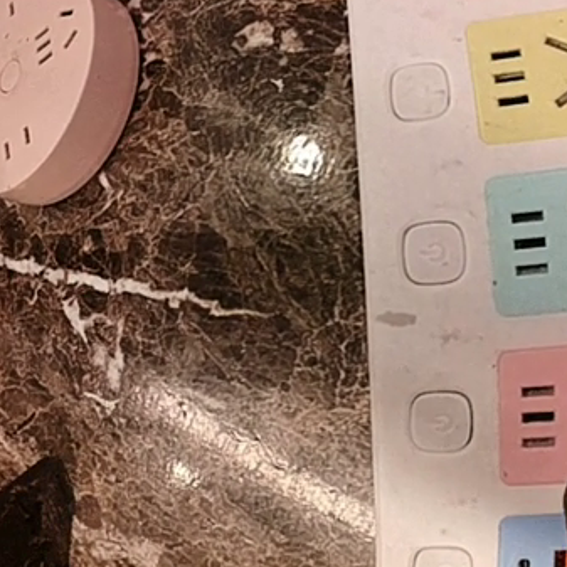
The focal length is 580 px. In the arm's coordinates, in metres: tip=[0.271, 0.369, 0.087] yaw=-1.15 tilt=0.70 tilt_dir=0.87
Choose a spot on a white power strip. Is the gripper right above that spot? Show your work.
White power strip: pixel (525, 330)
Where the gripper would land: (383, 442)
Error right in the image ≈ 0.035 m
Error up in the image ≈ 0.028 m
Image right, in the arm's axes = (cos(yaw), sin(yaw)) = (cos(-1.15), sin(-1.15)) = (0.408, -0.913)
Image up, in the arm's axes = (-sin(yaw), cos(yaw)) = (0.913, 0.408)
Move = error right · image right + error up · image up = 0.035 · (0.408, -0.913) + 0.028 · (0.913, 0.408) = (0.040, -0.021) m
Goal = tip + move = (0.271, 0.369) + (0.040, -0.021) = (0.311, 0.348) m
Length of the move = √(0.040² + (-0.021)²) = 0.045 m
Lined up (within 0.02 m)? 0.045 ≥ 0.02, so no
